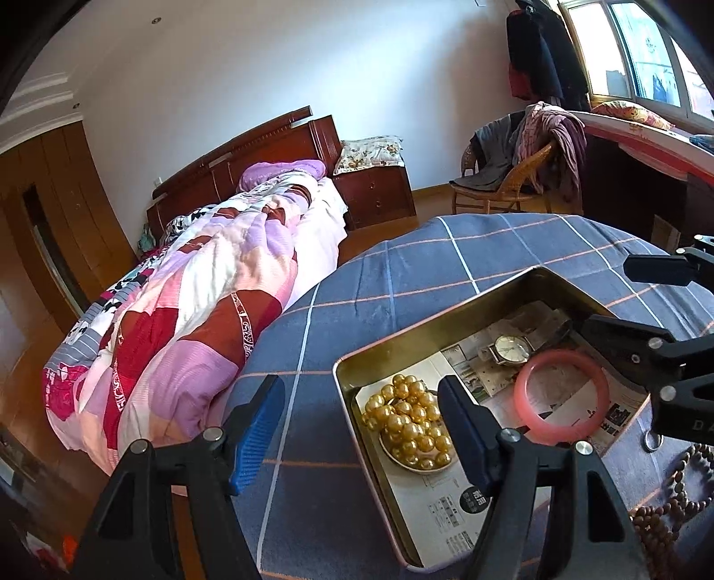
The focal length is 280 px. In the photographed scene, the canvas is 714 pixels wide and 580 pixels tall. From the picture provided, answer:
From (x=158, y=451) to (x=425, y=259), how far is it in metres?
0.321

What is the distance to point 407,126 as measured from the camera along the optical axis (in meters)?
1.885

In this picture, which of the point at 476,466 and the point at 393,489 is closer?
the point at 476,466

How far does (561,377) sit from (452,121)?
240.5 cm

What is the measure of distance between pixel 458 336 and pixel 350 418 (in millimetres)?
117

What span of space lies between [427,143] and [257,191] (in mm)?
1442

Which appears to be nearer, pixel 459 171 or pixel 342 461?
pixel 342 461

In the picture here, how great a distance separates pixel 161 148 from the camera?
1.838 m

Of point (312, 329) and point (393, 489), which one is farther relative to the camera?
point (312, 329)

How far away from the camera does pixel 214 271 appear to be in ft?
2.199

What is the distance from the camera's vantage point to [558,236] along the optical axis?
0.289m

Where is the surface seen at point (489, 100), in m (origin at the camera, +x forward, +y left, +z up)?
(1.659, -1.112, 1.785)

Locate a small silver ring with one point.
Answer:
(653, 441)

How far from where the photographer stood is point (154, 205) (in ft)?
6.699

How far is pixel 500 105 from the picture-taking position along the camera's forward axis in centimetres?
167.8

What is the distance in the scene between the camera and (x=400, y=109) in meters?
1.792

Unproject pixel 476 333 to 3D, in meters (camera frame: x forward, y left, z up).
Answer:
(0.225, -0.102, -0.023)

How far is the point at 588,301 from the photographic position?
15.7 centimetres
